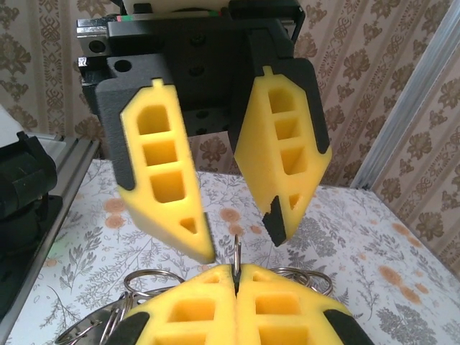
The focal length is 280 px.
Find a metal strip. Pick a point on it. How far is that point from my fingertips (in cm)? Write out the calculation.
Where the fingertips would meet: at (235, 279), depth ≈ 9.3 cm
Metal strip: at (443, 44), depth ≈ 63.4 cm
Forward = object depth − fingertip depth = 63.4 − 9.3 = 54.1 cm
Right of the fingertips ≈ 48.1 cm
Down from the fingertips ≈ -32.6 cm
Distance = √(forward² + right² + down²) = √(54.1² + 48.1² + (-32.6)²) = 79.4 cm
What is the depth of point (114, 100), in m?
0.095
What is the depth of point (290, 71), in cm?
11.2
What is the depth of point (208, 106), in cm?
14.6
